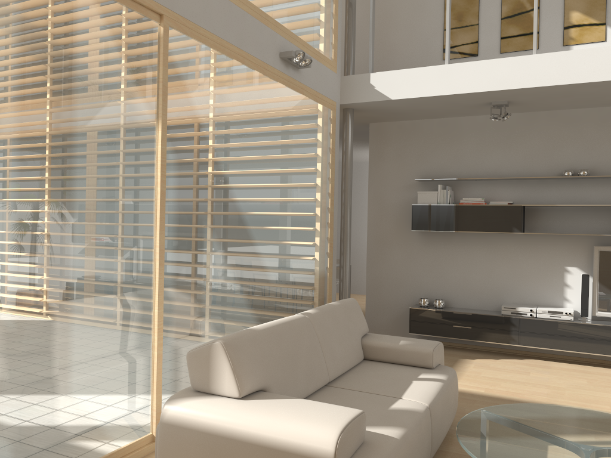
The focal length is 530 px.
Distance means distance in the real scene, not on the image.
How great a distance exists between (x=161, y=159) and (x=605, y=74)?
385 cm

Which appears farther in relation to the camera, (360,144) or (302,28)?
(360,144)

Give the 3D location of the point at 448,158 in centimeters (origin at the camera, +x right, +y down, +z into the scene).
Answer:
(169, -83, 627)

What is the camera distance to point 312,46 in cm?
507

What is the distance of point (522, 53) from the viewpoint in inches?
233

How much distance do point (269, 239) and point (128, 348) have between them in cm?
167

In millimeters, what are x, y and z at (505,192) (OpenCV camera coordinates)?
(2264, -408, 5983)

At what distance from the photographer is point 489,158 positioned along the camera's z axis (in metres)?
6.06

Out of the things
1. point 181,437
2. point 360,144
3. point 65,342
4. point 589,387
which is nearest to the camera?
point 181,437

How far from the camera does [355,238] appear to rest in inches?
426

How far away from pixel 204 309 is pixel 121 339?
0.73m

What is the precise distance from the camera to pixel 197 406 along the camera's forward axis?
95.3 inches

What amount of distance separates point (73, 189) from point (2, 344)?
804mm

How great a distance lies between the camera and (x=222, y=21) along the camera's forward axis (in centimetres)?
374

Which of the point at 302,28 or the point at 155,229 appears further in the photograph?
the point at 302,28

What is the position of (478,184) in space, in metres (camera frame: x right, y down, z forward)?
(2.00, -0.51, 6.11)

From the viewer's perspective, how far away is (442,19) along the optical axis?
630 centimetres

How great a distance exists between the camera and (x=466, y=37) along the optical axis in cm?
617

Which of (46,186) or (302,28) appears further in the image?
(302,28)

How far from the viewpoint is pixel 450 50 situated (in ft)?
20.5

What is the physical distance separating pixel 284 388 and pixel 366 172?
833 centimetres

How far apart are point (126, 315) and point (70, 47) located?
1457 mm

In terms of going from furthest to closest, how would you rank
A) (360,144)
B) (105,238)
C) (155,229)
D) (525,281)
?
(360,144)
(525,281)
(155,229)
(105,238)
